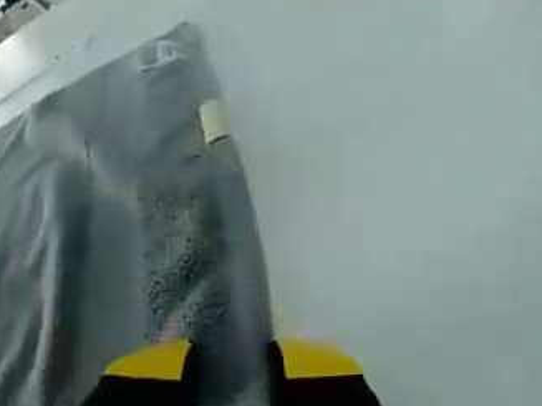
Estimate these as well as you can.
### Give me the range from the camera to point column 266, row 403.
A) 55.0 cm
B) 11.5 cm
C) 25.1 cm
B)

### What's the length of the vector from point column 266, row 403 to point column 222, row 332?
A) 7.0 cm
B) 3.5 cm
B)

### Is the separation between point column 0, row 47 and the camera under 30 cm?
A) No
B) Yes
A)

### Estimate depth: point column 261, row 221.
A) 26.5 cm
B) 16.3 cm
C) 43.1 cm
B)

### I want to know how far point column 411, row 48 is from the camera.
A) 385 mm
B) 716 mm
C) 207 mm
C)

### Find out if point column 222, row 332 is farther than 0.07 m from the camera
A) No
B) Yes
B)

